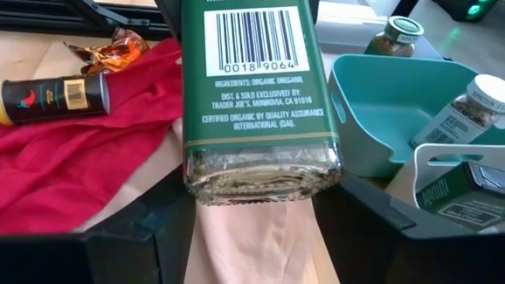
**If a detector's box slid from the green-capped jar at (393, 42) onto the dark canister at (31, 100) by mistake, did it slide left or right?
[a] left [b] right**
[a] left

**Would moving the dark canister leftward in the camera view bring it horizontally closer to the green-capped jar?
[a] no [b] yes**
[a] no

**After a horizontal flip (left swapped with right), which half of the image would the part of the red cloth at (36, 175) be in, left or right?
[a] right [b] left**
[a] right

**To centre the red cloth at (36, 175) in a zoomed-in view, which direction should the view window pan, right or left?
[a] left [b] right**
[a] left

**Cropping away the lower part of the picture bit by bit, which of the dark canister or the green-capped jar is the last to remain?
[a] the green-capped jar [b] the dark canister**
[a] the green-capped jar

